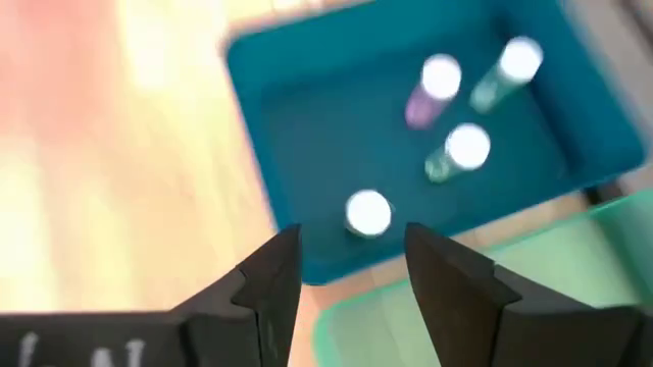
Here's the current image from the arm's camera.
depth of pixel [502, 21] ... 29.7 centimeters.
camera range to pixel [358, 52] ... 29.2 centimeters.
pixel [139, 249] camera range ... 25.8 centimeters.
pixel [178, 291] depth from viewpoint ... 25.1 centimeters.
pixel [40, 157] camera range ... 27.3 centimeters.
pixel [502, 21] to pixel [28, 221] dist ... 44.1 centimeters.
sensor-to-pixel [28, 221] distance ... 26.2 centimeters.
